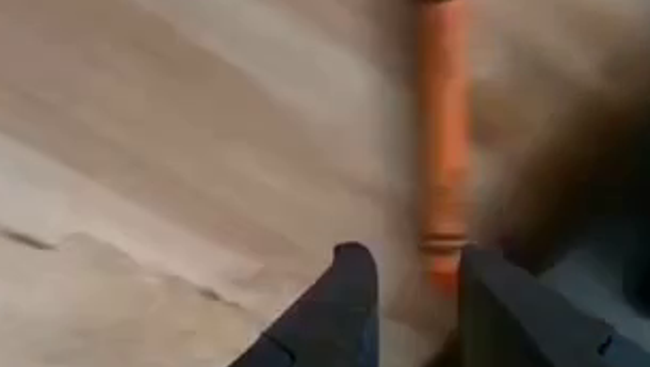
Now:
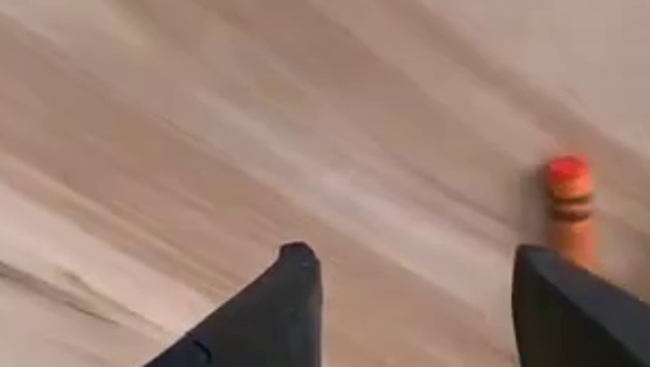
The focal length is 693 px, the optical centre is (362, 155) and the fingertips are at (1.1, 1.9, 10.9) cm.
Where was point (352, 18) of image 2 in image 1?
out of view
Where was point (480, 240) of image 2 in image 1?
[330, 33]
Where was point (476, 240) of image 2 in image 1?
[325, 32]
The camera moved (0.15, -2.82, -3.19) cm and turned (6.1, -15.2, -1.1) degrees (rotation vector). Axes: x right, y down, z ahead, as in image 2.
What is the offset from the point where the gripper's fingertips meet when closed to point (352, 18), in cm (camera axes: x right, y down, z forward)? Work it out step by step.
Match in image 1: out of view, so can't triangulate
Estimated depth ≈ 13.6 cm
Right of the camera = (x - centre x) · depth / focal length = (352 - 362) · 13.6 / 693 = -0.2 cm
Down from the camera = (y - centre y) · depth / focal length = (18 - 155) · 13.6 / 693 = -2.7 cm
From the fingertips = (right, down, depth) - fingertips = (-0.2, -2.7, 13.6) - (1.1, 1.9, 10.9) = (-1.3, -4.6, 2.7) cm
Between the fingers? no
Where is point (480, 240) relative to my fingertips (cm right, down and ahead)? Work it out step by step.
Match in image 1: (330, 33)
Lens distortion: small
Corrected for the turn = (330, 33) rotated by (-6.1, 15.2, 1.1) degrees = (517, 108)
Parallax in y = 108 - 240 = -132 px
Pixels from centre = 108 - 155 = -47 px
Depth = (focal length · move down - pixels from centre · move ahead) / parallax = (693 · (-2.82) - (-47) · (-3.19)) / (-132) = (-1954.26 - 149.93) / (-132) = -2104.19 / (-132) = 15.9 cm
Right of the camera = (x - centre x) · depth / focal length = (480 - 362) · 15.9 / 693 = 2.7 cm
Down from the camera = (y - centre y) · depth / focal length = (240 - 155) · 15.9 / 693 = 2.0 cm
From the fingertips = (right, down, depth) - fingertips = (2.7, 2.0, 15.9) - (1.1, 1.9, 10.9) = (1.6, 0.1, 5.0) cm
Between the fingers? no
